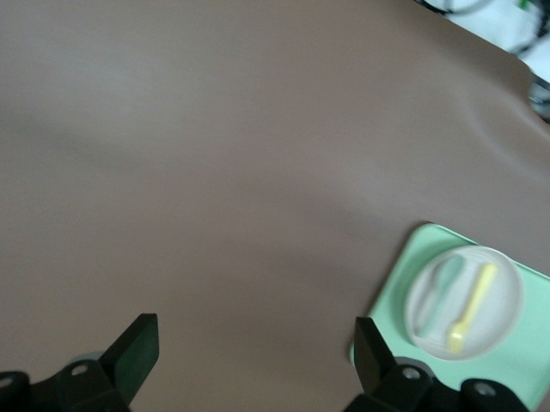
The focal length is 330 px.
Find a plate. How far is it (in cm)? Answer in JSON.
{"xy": [497, 315], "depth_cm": 53.9}
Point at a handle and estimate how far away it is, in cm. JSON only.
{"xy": [487, 272], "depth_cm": 51.8}
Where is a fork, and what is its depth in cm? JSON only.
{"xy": [457, 334], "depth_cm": 53.4}
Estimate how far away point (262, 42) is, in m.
0.436
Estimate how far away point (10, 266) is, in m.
0.447
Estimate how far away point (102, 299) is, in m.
0.471
